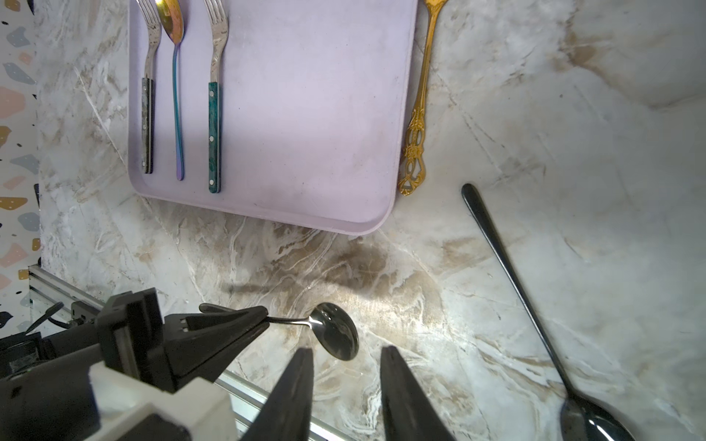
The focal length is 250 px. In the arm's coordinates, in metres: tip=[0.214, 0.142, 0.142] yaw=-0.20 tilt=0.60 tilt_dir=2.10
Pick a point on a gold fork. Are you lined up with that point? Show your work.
Gold fork: pixel (410, 182)
Where the gripper would land, going straight down: (411, 278)
Gap right in the picture ≈ -0.002 m
Gap up in the picture ≈ 0.076 m
Picture right, in the arm's axes = (cos(yaw), sin(yaw)) = (cos(-0.20), sin(-0.20)) = (0.980, -0.199)
Picture up, in the arm's axes = (-sin(yaw), cos(yaw)) = (0.199, 0.980)
Move = gap right · picture right + gap up · picture up = -0.002 · (0.980, -0.199) + 0.076 · (0.199, 0.980) = (0.013, 0.075) m
Target = tip + move = (0.214, 0.142) + (0.013, 0.075) = (0.227, 0.217) m
Length of the move = √(0.013² + 0.075²) = 0.076 m
Lined up (within 0.02 m)? 0.076 ≥ 0.02, so no
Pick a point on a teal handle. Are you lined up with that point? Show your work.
Teal handle: pixel (214, 88)
Where the gripper would land, going straight down: (411, 278)
Gap right in the picture ≈ -0.215 m
Gap up in the picture ≈ 0.180 m
Picture right, in the arm's axes = (cos(yaw), sin(yaw)) = (cos(-0.20), sin(-0.20)) = (0.980, -0.199)
Picture up, in the arm's axes = (-sin(yaw), cos(yaw)) = (0.199, 0.980)
Move = gap right · picture right + gap up · picture up = -0.215 · (0.980, -0.199) + 0.180 · (0.199, 0.980) = (-0.175, 0.219) m
Target = tip + move = (0.214, 0.142) + (-0.175, 0.219) = (0.039, 0.361) m
Length of the move = √((-0.175)² + 0.219²) = 0.280 m
Lined up (within 0.02 m)? 0.280 ≥ 0.02, so no
